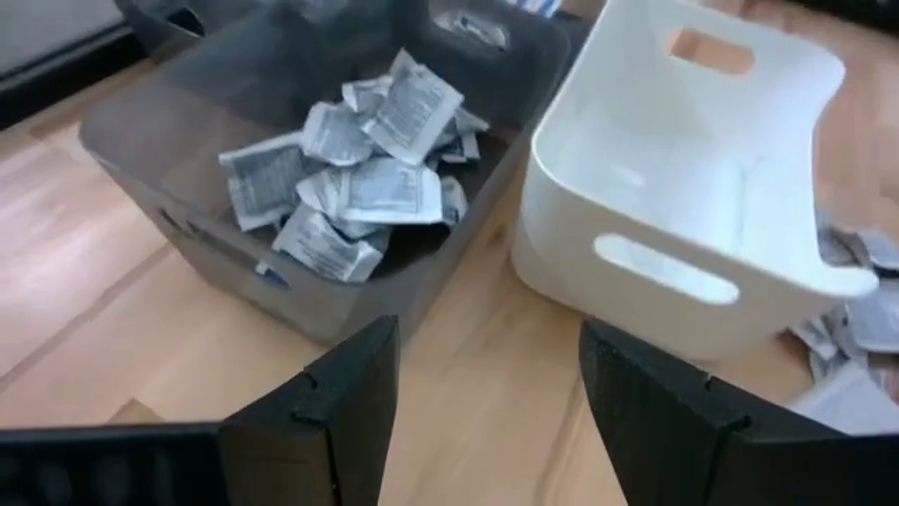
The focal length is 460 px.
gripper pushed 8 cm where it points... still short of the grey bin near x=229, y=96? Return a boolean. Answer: True
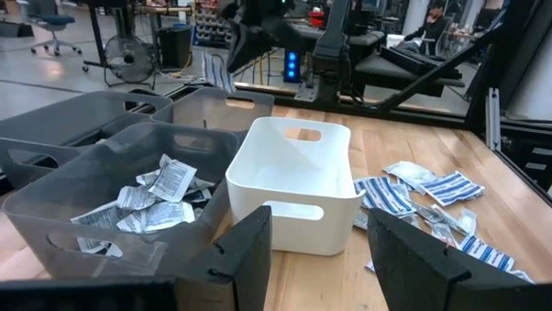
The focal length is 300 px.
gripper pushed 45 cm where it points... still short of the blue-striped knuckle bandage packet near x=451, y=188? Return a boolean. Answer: False
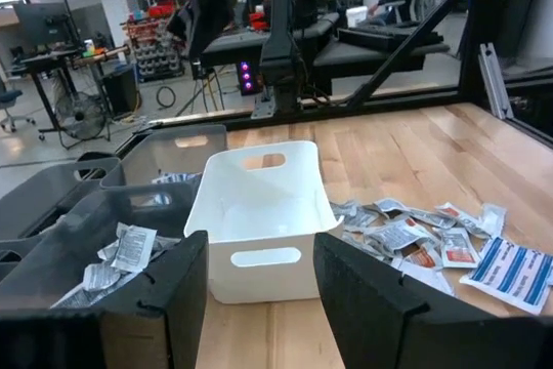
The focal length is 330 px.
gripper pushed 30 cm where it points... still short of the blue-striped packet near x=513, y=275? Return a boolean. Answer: False
